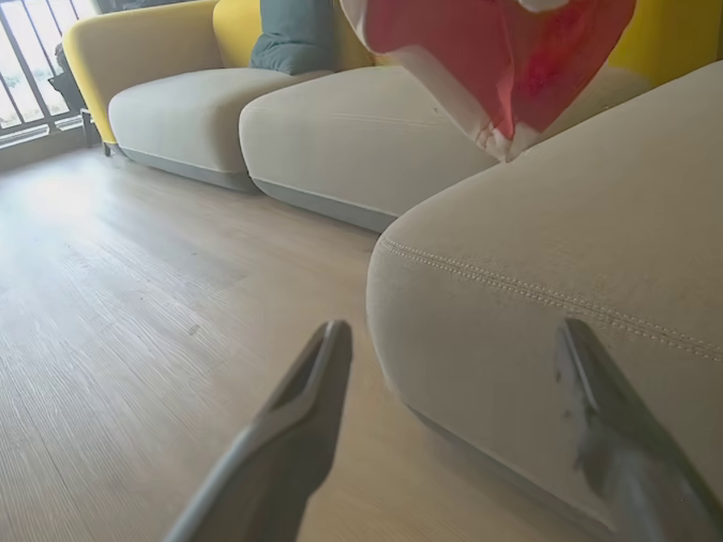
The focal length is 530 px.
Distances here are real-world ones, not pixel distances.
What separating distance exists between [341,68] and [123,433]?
139.6cm

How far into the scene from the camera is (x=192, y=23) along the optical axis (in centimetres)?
244.3

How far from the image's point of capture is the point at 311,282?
1250mm

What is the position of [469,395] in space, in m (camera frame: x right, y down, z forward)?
(0.116, 0.136, 0.564)

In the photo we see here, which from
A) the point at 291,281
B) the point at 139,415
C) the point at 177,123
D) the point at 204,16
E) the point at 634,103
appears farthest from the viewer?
the point at 204,16

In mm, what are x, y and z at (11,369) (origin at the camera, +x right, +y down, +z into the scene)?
(-703, 200, 1200)

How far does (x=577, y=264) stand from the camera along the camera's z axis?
447 millimetres

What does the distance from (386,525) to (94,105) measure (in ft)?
7.770

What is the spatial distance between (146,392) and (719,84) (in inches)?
44.57

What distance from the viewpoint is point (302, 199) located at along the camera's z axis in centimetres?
151.3

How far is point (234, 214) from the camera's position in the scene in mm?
1719

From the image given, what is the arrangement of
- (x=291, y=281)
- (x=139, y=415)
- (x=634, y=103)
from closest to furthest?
(x=634, y=103) → (x=139, y=415) → (x=291, y=281)

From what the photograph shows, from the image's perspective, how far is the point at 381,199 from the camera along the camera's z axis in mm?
1231

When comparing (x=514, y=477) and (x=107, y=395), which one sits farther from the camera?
(x=107, y=395)

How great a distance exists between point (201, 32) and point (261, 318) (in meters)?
1.801

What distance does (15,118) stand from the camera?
119.52 inches

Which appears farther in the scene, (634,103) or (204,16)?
(204,16)

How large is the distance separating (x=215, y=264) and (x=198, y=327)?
288mm

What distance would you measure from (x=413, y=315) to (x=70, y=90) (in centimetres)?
277.8

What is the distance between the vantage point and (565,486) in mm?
491

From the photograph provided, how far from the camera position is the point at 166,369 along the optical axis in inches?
42.24

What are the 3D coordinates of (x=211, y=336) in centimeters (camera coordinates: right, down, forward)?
(-29.4, 13.2, 113.3)
